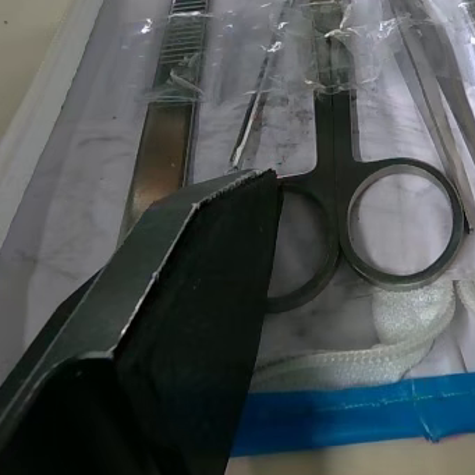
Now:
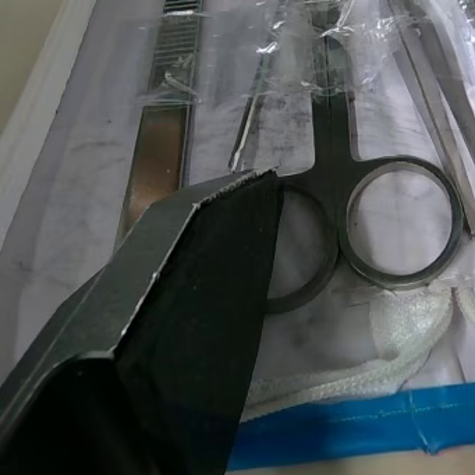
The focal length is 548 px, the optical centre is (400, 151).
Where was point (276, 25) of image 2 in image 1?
[280, 26]
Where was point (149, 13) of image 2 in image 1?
[155, 14]
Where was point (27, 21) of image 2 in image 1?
[34, 21]
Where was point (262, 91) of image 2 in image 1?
[266, 88]
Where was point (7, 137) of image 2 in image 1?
[13, 131]
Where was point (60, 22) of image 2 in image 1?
[68, 23]
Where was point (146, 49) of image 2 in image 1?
[153, 49]
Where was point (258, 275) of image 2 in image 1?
on the gripper
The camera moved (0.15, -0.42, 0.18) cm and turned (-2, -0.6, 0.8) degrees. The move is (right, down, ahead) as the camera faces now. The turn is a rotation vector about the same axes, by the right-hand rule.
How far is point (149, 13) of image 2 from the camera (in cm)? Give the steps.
In image 1: (155, 14)
Lens distortion: small
With the camera's turn undone = (155, 14) rotated by (2, 0.6, -0.8) degrees = (158, -2)
Shift in y = -2 − 13 = -15 px
Pixels from centre = -2 − 151 = -153 px
Depth = (focal length × move down − pixels from centre × move ahead) ÷ shift = (548 × (-0.42) − (-153) × 0.18) ÷ (-15) = (-230.16 − (-27.54)) ÷ (-15) = -202.62 ÷ (-15) = 13.5 cm
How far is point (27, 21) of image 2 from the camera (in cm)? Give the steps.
In image 1: (34, 21)
Lens distortion: too large to triangulate
Depth by eye ≈ 14.3 cm
